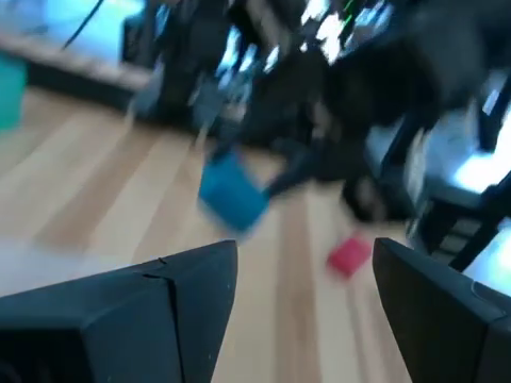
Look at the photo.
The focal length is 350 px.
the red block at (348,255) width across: 3.1cm.
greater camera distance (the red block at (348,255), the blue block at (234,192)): The red block.
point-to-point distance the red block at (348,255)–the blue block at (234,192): 25.9cm.
